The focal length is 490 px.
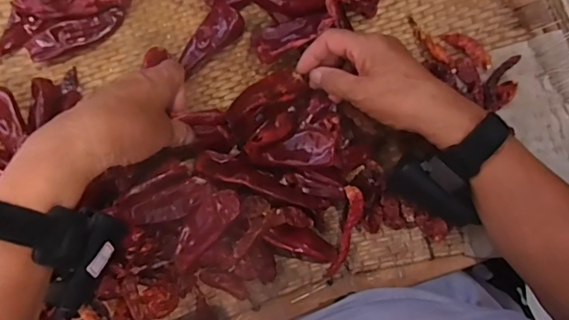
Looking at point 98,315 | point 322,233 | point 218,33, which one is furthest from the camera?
point 218,33

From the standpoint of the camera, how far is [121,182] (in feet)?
1.233

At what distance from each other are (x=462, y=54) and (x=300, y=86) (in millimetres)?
157

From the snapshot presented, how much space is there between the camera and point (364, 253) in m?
0.410

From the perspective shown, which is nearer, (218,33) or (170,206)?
(170,206)

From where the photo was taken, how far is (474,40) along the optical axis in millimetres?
457

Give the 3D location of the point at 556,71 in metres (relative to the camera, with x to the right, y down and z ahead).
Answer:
(0.239, -0.078, 0.434)

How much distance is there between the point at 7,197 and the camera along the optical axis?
0.286 meters

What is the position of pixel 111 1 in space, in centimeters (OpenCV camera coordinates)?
(-16.5, -15.1, 47.1)

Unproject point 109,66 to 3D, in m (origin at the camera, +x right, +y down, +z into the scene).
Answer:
(-0.170, -0.091, 0.479)

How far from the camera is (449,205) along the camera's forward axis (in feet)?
1.298

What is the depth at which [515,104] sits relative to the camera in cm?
44.9

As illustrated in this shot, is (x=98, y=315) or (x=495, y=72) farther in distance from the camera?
(x=495, y=72)

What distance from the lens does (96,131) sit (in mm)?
308

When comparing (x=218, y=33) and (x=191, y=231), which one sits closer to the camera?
(x=191, y=231)

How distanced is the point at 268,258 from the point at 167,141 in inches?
4.74

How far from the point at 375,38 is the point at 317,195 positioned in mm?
137

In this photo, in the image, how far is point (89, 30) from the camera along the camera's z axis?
0.470m

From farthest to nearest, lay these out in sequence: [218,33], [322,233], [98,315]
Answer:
[218,33]
[322,233]
[98,315]

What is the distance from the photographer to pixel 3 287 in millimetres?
270

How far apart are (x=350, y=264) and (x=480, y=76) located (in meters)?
0.216

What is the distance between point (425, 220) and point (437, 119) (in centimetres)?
8.6

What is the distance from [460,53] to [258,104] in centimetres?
20.3
